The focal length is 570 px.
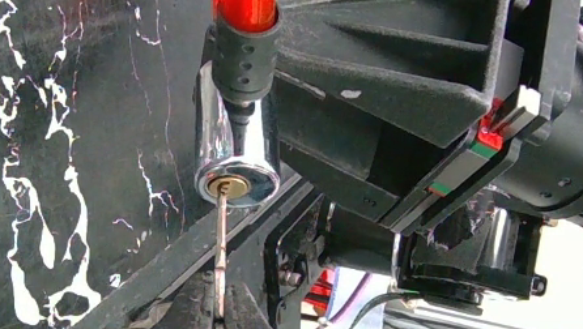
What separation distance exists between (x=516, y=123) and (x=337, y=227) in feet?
0.882

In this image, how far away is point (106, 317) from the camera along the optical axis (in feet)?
0.720

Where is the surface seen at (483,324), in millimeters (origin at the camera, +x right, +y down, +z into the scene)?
(235, 199, 710)

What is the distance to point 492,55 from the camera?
17.2cm

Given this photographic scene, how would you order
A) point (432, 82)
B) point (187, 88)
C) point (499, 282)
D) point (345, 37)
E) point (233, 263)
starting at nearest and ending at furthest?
point (432, 82) < point (345, 37) < point (187, 88) < point (233, 263) < point (499, 282)

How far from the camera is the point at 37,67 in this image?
0.175m

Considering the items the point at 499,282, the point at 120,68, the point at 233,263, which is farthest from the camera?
the point at 499,282

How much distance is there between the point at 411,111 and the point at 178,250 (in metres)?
0.142

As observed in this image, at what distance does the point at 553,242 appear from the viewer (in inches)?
14.76

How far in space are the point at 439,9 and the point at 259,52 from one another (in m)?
0.087

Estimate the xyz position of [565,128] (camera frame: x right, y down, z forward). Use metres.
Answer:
(0.088, -0.011, 0.196)

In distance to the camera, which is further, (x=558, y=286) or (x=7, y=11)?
(x=558, y=286)

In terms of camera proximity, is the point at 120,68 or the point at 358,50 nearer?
the point at 358,50

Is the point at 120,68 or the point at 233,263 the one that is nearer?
the point at 120,68

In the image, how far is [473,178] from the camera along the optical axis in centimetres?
18.4

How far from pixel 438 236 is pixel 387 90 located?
236 mm

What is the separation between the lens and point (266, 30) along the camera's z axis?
13.8cm

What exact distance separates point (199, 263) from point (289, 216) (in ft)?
0.367

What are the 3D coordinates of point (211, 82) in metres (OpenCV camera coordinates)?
(-0.023, -0.023, 0.164)

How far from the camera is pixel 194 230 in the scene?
27.7 centimetres

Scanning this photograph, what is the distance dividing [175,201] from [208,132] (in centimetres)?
10.6

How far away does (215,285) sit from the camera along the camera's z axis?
13.9 cm

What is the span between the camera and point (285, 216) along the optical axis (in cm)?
38.5
